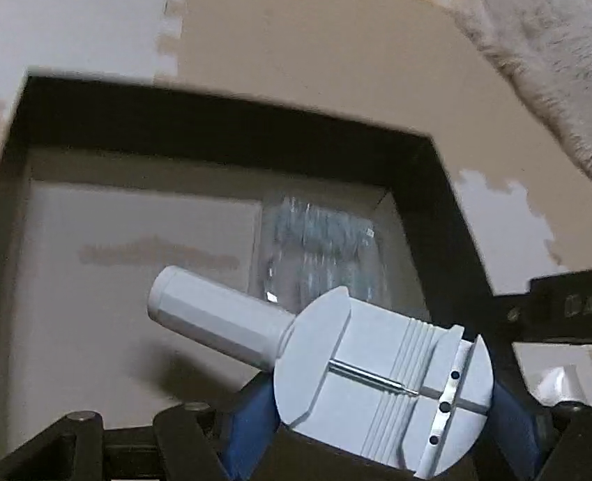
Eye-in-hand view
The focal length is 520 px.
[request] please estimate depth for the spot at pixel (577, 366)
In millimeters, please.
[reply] 298 millimeters.
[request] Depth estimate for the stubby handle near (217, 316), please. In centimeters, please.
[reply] 14.9 centimeters.
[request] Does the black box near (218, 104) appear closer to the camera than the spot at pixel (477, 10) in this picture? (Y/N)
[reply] Y.
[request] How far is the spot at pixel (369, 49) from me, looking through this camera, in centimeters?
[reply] 42.2 centimeters.
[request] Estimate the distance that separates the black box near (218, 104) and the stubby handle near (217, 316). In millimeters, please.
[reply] 107 millimeters.
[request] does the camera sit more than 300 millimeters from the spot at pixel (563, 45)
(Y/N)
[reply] Y.
